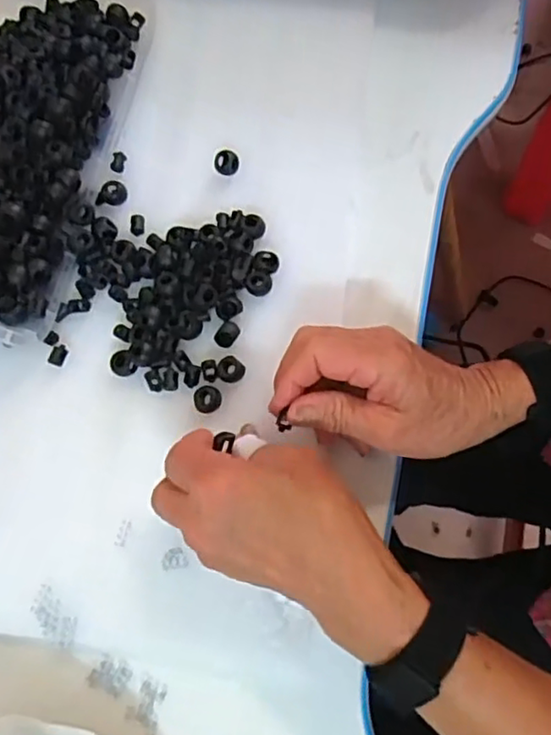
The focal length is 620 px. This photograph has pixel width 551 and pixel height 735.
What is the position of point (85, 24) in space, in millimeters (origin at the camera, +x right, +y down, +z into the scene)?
(-143, -267, 498)

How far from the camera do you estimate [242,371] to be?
1.363 feet

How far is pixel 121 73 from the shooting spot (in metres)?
0.49

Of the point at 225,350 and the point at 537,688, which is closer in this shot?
the point at 537,688

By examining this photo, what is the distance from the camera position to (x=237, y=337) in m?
0.42

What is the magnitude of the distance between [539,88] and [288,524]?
3.720 ft

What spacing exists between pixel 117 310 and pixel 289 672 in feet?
0.85

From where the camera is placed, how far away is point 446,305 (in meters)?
1.05

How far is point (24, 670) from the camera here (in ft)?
1.35

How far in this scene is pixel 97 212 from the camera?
47.2cm

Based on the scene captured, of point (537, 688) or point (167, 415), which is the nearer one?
point (537, 688)

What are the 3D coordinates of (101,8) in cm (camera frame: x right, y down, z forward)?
(-13.3, -28.8, 51.0)

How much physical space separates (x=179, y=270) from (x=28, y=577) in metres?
0.22

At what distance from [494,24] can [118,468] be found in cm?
44.1

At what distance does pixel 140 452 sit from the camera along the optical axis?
1.380ft

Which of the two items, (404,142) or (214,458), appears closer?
(214,458)

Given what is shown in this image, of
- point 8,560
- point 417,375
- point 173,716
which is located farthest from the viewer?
point 8,560

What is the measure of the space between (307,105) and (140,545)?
0.34m

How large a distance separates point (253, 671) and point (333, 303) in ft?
0.77

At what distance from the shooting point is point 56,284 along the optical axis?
457 mm

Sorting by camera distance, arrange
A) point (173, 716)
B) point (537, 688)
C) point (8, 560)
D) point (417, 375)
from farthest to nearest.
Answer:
point (8, 560) > point (173, 716) > point (417, 375) > point (537, 688)

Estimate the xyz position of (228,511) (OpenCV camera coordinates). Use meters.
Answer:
(-0.019, 0.067, 0.298)

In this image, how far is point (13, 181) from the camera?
45.9cm
